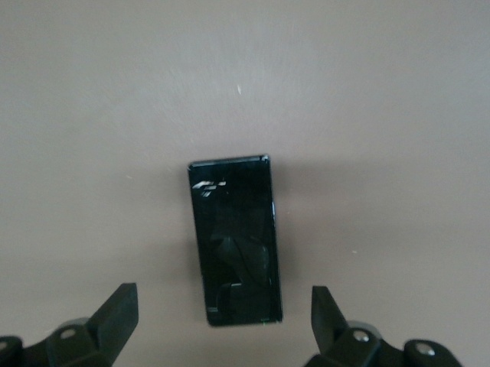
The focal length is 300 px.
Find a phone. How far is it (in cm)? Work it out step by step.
Location: (230, 189)
Endpoints: (228, 159), (243, 323)
Apparent size = √((243 − 228)² + (323 − 159)²) = 165 px
Real size ≈ 15.2 cm
Depth = focal length × real size ÷ apparent size = 300 × 15.2 ÷ 165 = 27.6 cm
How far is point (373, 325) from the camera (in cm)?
28.0
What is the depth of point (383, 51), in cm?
24.3
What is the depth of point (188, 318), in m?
0.281
